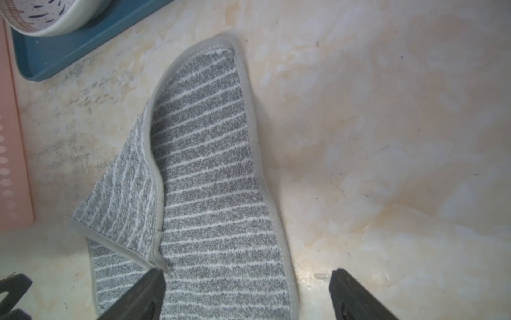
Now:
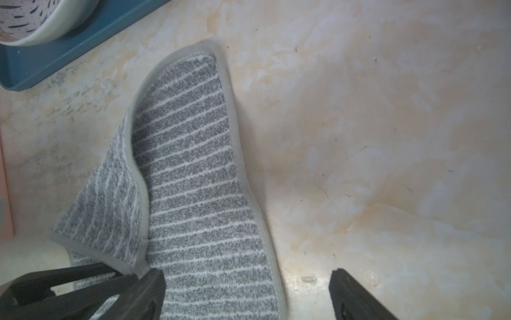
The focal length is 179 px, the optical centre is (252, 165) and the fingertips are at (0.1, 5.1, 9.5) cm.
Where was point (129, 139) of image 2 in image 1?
[148, 132]
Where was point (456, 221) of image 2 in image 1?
[478, 226]
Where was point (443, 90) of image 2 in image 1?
[472, 90]
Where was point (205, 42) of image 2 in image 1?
[223, 35]
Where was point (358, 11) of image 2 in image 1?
[385, 5]
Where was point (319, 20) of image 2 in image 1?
[343, 14]
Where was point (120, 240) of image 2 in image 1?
[133, 231]
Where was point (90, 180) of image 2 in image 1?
[107, 171]
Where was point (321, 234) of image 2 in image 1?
[336, 232]
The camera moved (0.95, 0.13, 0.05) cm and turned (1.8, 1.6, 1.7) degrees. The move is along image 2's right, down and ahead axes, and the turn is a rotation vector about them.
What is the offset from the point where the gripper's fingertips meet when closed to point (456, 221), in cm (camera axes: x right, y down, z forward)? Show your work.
In image 1: (478, 226)
Lens distortion: small
With the camera's turn undone = (478, 226) rotated by (-1.8, -1.6, -1.7) degrees = (469, 224)
Shift in x = 469 - 456 = 13 px
Pixels from centre = 469 - 252 = 217 px
Depth = (focal length * move right - pixels from centre * move ahead) / shift = (179 * 0.95 - 217 * 0.05) / 13 = (170.05 - 10.85) / 13 = 159.2 / 13 = 12.2 cm
Right of the camera ≈ 14.0 cm
Down from the camera ≈ 3.5 cm
From the fingertips = (right, down, depth) - fingertips = (14.0, 3.5, 12.2) - (0.1, 5.1, 9.5) = (13.9, -1.6, 2.7) cm
Between the fingers? no
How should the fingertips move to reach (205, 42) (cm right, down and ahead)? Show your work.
In image 1: (223, 35)
Lens distortion: small
With the camera's turn undone = (223, 35) rotated by (-1.8, -1.6, -1.7) degrees = (215, 44)
Shift in x = 215 - 205 = 10 px
Pixels from centre = 215 - 252 = -37 px
Depth = (focal length * move right - pixels from centre * move ahead) / shift = (179 * 0.95 - (-37) * 0.05) / 10 = (170.05 - (-1.85)) / 10 = 171.9 / 10 = 17.2 cm
Right of the camera ≈ -4.6 cm
Down from the camera ≈ -11.0 cm
From the fingertips = (right, down, depth) - fingertips = (-4.6, -11.0, 17.2) - (0.1, 5.1, 9.5) = (-4.7, -16.1, 7.7) cm
Between the fingers? no
